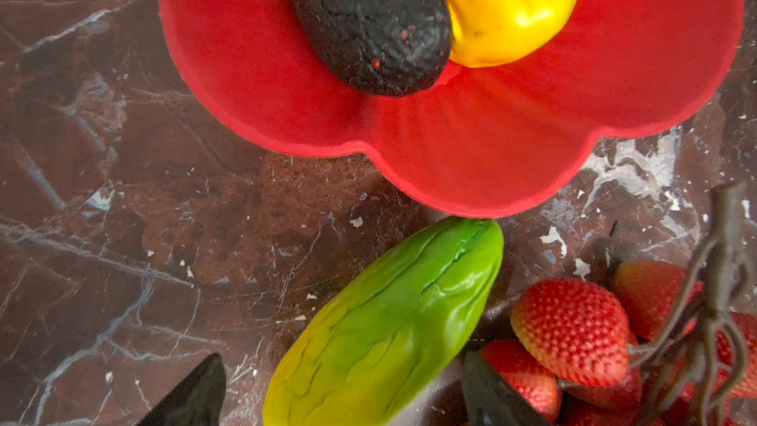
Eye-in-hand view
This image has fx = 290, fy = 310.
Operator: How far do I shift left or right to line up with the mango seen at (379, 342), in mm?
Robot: 14 to the right
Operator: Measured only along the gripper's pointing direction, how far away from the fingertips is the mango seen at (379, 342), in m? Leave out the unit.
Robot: 0.011
